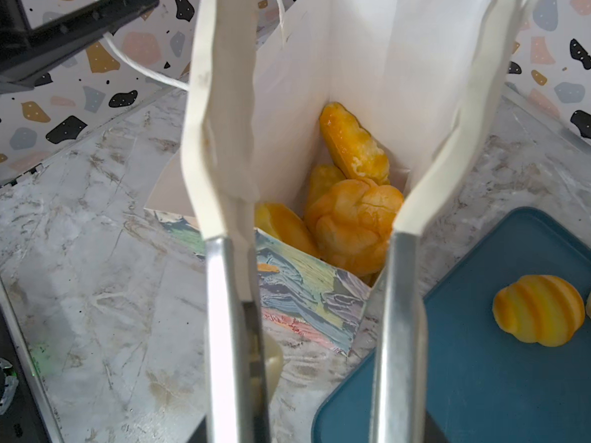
The teal tray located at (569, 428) sits 37.9 centimetres from the gripper's fingertips.
